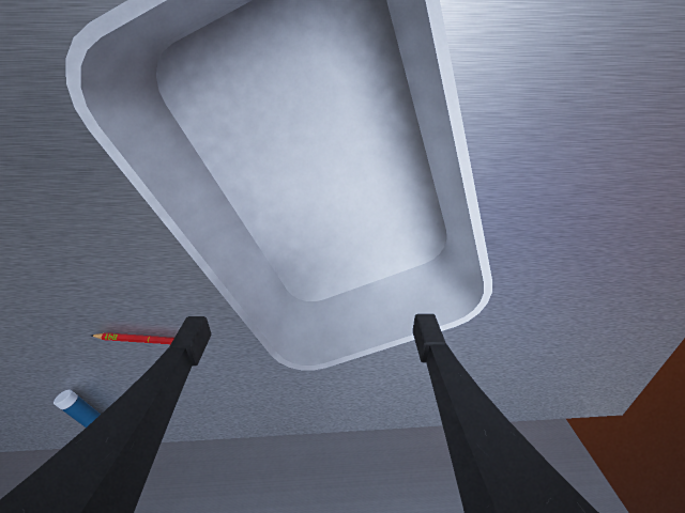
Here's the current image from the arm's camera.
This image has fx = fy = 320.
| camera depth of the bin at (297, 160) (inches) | 9.6 |
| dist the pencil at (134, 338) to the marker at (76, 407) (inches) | 5.5 |
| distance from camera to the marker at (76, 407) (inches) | 14.6 |
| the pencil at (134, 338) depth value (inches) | 13.0 |
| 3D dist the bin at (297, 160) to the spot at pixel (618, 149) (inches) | 10.2 |
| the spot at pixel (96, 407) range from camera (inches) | 15.6 |
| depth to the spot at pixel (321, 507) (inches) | 19.4 |
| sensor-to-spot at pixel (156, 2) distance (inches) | 5.1 |
